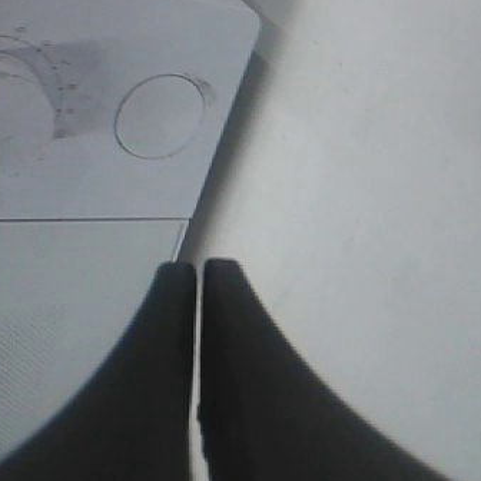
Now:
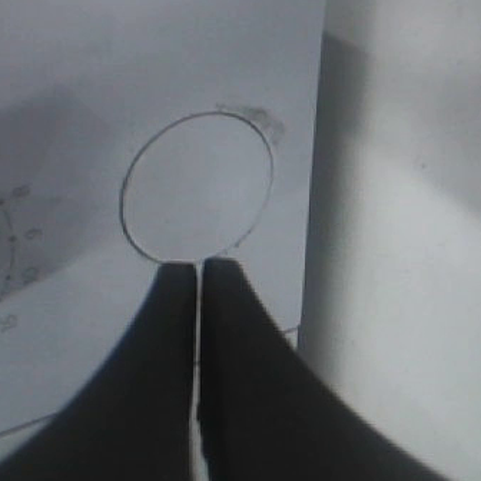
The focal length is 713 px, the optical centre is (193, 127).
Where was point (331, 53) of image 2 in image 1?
[253, 65]
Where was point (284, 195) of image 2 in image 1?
[205, 135]
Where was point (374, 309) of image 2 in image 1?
[236, 219]
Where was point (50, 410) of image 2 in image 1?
[43, 215]
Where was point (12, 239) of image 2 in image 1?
[60, 110]
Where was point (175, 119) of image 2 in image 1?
[161, 73]
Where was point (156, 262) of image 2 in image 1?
[125, 150]
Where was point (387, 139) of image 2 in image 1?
[270, 121]
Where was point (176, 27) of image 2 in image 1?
[177, 25]
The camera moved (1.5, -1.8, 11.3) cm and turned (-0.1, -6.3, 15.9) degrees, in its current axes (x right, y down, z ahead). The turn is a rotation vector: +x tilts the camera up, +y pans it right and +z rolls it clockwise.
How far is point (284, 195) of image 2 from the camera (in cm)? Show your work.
In image 1: (205, 135)
Lens distortion: small
Corrected for the turn = (205, 135) rotated by (0.1, 6.3, -15.9) degrees = (284, 119)
Parallax in y = 119 - 195 = -76 px
Pixels from centre = 119 - 127 = -8 px
Depth = (focal length · move down - pixels from centre · move ahead) / parallax = (713 · (-1.8) - (-8) · 11.3) / (-76) = (-1283.4 - (-90.4)) / (-76) = -1193 / (-76) = 15.7 cm
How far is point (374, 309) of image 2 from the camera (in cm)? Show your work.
In image 1: (236, 219)
Lens distortion: small
Corrected for the turn = (236, 219) rotated by (0.1, 6.3, -15.9) degrees = (338, 193)
Parallax in y = 193 - 309 = -116 px
Pixels from centre = 193 - 127 = 66 px
Depth = (focal length · move down - pixels from centre · move ahead) / parallax = (713 · (-1.8) - 66 · 11.3) / (-116) = (-1283.4 - 745.8) / (-116) = -2029.2 / (-116) = 17.5 cm
